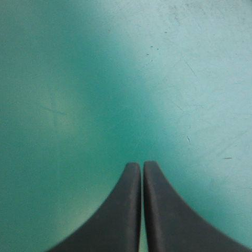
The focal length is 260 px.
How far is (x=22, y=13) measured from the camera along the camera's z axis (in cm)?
46.8

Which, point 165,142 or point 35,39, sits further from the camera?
point 35,39

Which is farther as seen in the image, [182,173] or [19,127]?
[19,127]

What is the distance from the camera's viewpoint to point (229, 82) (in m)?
0.333

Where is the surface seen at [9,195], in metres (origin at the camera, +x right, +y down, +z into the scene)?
(-0.166, 0.099, 0.389)

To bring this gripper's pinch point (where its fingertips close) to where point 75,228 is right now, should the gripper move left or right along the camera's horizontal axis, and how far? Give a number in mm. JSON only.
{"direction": "left", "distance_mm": 73}

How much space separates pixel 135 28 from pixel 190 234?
14.70 inches

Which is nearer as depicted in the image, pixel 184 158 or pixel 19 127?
pixel 184 158

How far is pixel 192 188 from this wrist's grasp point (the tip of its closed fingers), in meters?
0.215

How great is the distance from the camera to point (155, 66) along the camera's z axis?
1.214 ft

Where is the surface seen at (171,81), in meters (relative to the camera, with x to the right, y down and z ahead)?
(0.064, -0.063, 0.357)

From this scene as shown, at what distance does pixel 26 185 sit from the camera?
1.262ft

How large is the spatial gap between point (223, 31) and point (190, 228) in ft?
1.134

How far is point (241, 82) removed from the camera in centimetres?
32.9

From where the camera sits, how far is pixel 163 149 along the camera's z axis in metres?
0.339

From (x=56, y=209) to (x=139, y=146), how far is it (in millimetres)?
140

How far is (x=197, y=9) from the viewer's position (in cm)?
37.1

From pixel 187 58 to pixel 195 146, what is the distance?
0.409ft

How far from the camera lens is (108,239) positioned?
65mm

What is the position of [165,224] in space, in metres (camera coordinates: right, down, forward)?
(0.011, 0.026, 0.071)

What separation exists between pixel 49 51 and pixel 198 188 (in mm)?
314

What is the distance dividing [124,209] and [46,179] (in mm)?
322

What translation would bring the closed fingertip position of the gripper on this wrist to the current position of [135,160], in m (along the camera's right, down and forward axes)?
(0.005, 0.020, 0.224)

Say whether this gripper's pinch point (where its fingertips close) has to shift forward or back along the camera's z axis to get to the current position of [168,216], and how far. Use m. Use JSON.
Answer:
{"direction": "back", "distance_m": 0.046}

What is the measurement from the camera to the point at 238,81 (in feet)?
1.082
